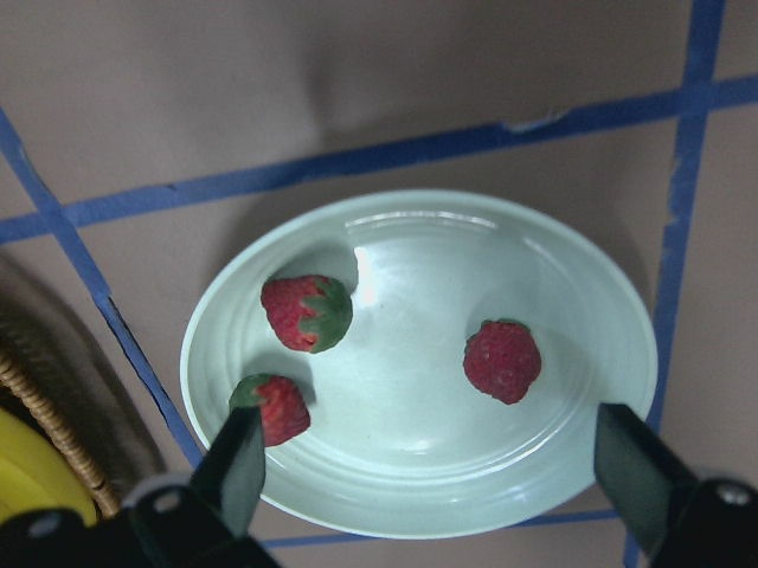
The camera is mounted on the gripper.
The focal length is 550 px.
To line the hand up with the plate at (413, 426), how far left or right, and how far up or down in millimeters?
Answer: Jog 1 millimeter to the left and 54 millimeters down.
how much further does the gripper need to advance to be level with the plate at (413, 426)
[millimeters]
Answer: It's 102 millimeters.
